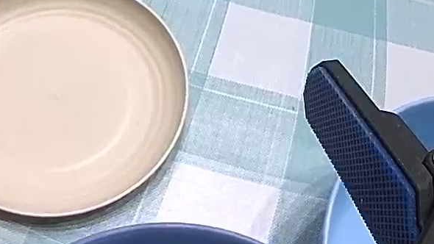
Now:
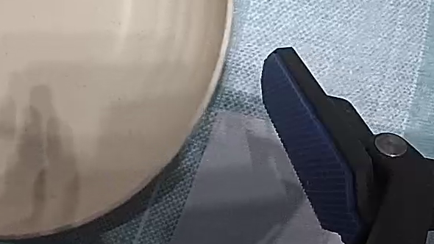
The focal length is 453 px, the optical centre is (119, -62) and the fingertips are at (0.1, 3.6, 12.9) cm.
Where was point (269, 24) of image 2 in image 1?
[204, 123]
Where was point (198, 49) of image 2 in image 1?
[166, 132]
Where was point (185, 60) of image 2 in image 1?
[161, 131]
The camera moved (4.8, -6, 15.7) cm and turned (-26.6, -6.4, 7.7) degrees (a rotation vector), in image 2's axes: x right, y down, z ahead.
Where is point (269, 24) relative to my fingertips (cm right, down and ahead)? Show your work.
Same point in image 1: (204, 123)
Lens distortion: too large to triangulate
Estimated depth ≈ 16.7 cm
Right of the camera ≈ 5.8 cm
Down from the camera ≈ 3.3 cm
Offset = (right, down, depth) - fingertips = (5.8, 3.3, 16.7) - (0.1, 3.6, 12.9) = (5.7, -0.3, 3.8) cm
Would closing now pinch that exact spot? no
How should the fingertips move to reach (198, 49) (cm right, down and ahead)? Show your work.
Same point in image 1: (166, 132)
Lens distortion: too large to triangulate
Estimated depth ≈ 15.2 cm
Right of the camera ≈ 2.7 cm
Down from the camera ≈ 3.9 cm
Offset = (right, down, depth) - fingertips = (2.7, 3.9, 15.2) - (0.1, 3.6, 12.9) = (2.6, 0.3, 2.3) cm
Would closing now pinch that exact spot? no
